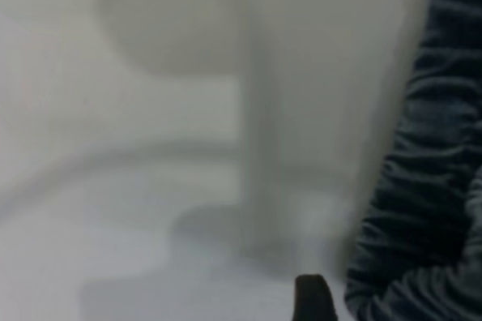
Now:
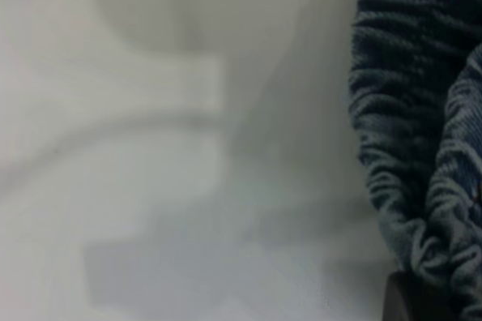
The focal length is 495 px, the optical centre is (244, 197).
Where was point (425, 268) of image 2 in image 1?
moved
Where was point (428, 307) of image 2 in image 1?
on the gripper
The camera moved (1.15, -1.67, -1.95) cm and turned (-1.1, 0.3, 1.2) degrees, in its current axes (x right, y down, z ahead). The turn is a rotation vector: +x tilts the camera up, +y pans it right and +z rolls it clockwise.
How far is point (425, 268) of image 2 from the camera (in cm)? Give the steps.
Match in image 1: it moved, so can't triangulate
Estimated depth ≈ 11.4 cm
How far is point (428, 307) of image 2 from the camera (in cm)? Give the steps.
Match in image 1: it moves with the camera, so can't triangulate
Estimated depth ≈ 10.8 cm
